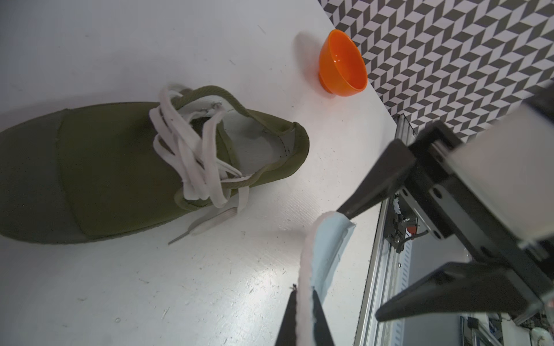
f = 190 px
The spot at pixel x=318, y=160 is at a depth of 35cm.
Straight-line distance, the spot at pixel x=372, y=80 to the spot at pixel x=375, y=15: 15cm.
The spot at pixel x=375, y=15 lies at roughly 47cm from the camera.
